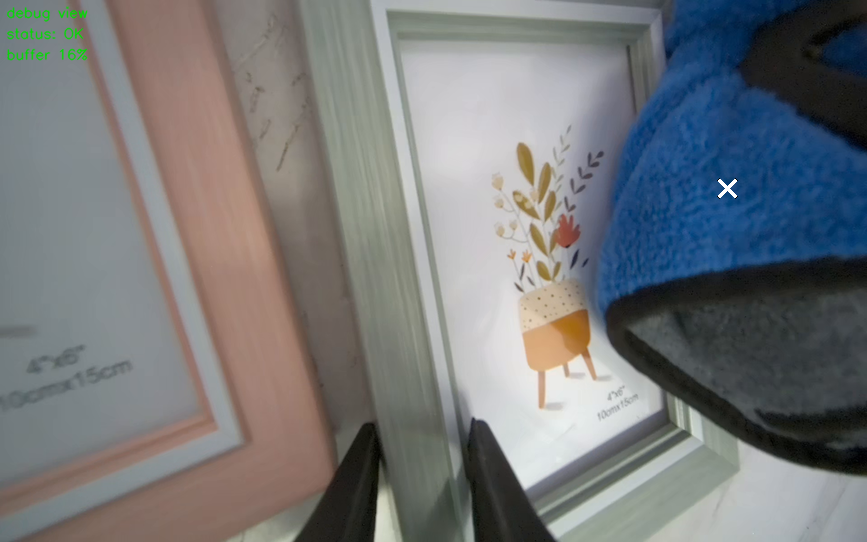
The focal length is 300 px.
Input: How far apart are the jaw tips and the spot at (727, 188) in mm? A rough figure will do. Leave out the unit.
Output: 104
